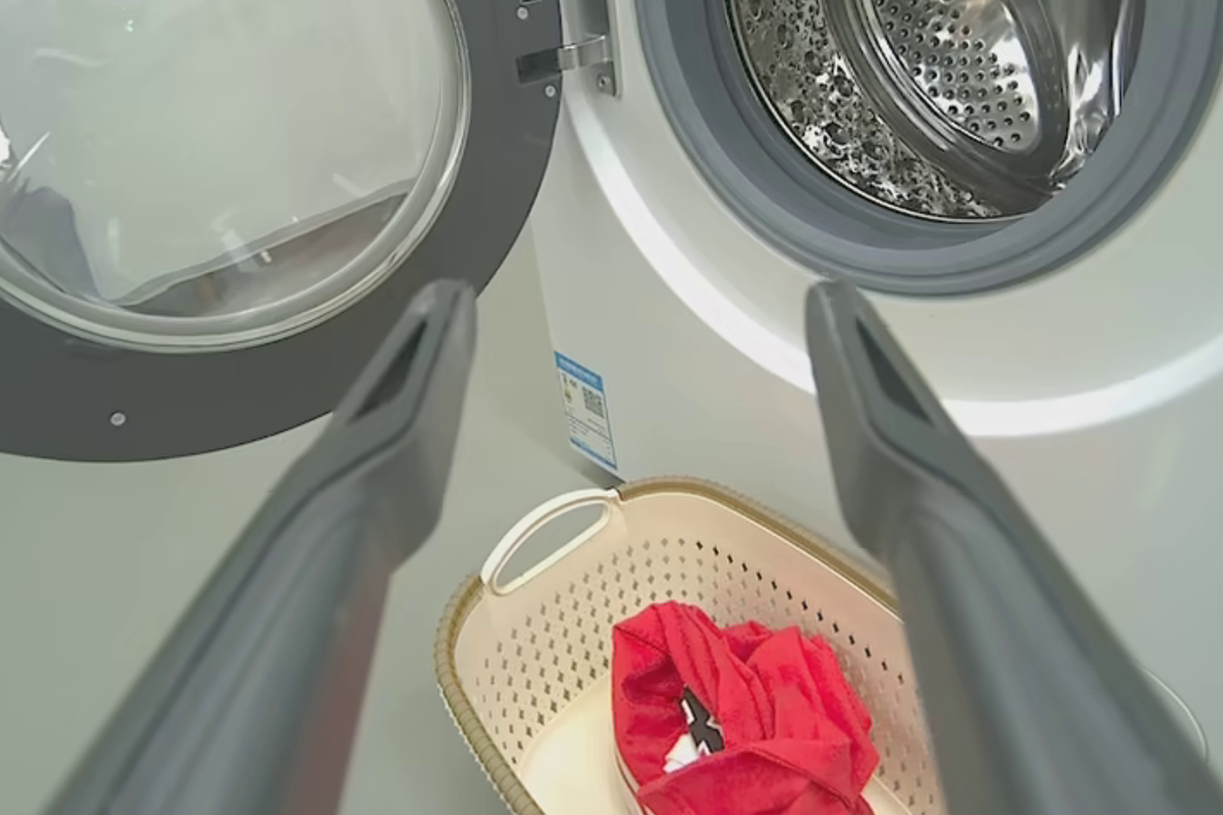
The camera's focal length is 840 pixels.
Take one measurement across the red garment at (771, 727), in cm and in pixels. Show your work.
Real size ≈ 14.8 cm
Edges: (615, 727), (869, 727)
Apparent size = 869 - 615 = 254 px
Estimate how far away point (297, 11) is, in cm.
41.6
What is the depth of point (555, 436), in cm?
85.9
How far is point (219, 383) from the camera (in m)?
0.469
